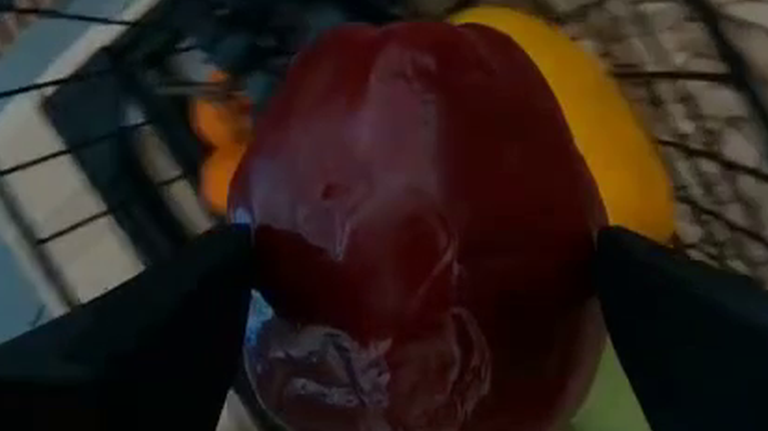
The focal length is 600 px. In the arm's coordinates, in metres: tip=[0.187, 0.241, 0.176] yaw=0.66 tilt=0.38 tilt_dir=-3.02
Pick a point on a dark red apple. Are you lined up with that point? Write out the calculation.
Dark red apple: pixel (415, 195)
Spot straight below the gripper: (435, 258)
Error right in the picture ~ 0.002 m
Error up in the picture ~ 0.016 m
Picture right, in the arm's axes = (cos(yaw), sin(yaw)) = (cos(0.66), sin(0.66)) = (0.790, 0.613)
Picture up, in the arm's axes = (-sin(yaw), cos(yaw)) = (-0.613, 0.790)
Move = error right * picture right + error up * picture up = 0.002 * (0.790, 0.613) + 0.016 * (-0.613, 0.790) = (-0.008, 0.014) m
Target = tip + move = (0.187, 0.241) + (-0.008, 0.014) = (0.179, 0.255) m
Length of the move = sqrt((-0.008)**2 + 0.014**2) = 0.016 m
Lined up (within 0.02 m)? 0.016 < 0.02, so yes
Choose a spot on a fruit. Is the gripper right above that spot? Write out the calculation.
Fruit: pixel (612, 140)
Spot straight below the gripper: (435, 258)
Error right in the picture ~ 0.035 m
Error up in the picture ~ 0.007 m
Picture right, in the arm's axes = (cos(yaw), sin(yaw)) = (cos(0.66), sin(0.66)) = (0.790, 0.613)
Picture up, in the arm's axes = (-sin(yaw), cos(yaw)) = (-0.613, 0.790)
Move = error right * picture right + error up * picture up = 0.035 * (0.790, 0.613) + 0.007 * (-0.613, 0.790) = (0.023, 0.027) m
Target = tip + move = (0.187, 0.241) + (0.023, 0.027) = (0.210, 0.268) m
Length of the move = sqrt(0.023**2 + 0.027**2) = 0.035 m
Lined up (within 0.02 m)? 0.035 >= 0.02, so no
